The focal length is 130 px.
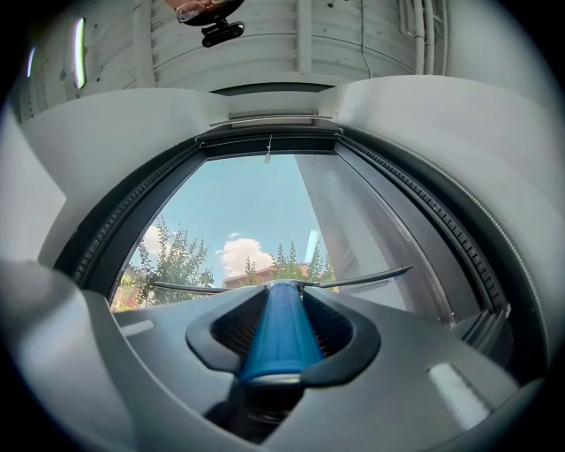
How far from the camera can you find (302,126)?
53.2 cm

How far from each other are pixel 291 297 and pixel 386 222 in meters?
0.35

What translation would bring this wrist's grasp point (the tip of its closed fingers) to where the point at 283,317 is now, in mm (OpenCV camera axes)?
(6, 8, -32)

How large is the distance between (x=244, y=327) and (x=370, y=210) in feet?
1.35

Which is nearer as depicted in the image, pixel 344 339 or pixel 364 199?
pixel 344 339

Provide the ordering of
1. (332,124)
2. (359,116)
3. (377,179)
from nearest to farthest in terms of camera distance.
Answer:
(377,179), (359,116), (332,124)

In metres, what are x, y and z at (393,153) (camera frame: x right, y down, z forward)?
(0.306, -0.198, 0.296)

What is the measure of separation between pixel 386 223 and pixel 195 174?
0.71m

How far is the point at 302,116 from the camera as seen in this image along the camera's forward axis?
2.147 ft

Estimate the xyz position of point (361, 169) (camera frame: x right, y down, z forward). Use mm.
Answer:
(255, -177, 401)

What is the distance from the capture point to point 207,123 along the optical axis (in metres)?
0.62

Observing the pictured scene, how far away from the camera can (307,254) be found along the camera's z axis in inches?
12.61

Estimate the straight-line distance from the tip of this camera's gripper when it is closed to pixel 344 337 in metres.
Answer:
0.07

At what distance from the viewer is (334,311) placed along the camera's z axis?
2.46 inches

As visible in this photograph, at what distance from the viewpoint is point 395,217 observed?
0.28 metres

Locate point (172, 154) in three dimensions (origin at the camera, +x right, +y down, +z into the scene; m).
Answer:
(-0.426, -0.256, 0.379)

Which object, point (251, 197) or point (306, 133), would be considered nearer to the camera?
point (251, 197)

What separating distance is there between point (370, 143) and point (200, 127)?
0.81 meters

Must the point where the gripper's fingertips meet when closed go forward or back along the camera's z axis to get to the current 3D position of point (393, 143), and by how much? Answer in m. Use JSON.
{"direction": "forward", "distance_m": 0.191}

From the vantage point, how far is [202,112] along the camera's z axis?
1.773 feet

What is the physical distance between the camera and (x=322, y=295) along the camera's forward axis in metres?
0.08

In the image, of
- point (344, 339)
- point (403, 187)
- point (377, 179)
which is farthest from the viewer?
point (377, 179)

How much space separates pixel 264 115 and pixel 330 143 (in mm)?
769

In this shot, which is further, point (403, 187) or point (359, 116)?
point (359, 116)

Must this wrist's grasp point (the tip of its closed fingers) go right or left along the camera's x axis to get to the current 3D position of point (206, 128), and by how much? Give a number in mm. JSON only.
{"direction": "left", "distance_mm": 452}

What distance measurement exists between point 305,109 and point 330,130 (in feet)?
2.41

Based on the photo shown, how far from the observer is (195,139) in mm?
507
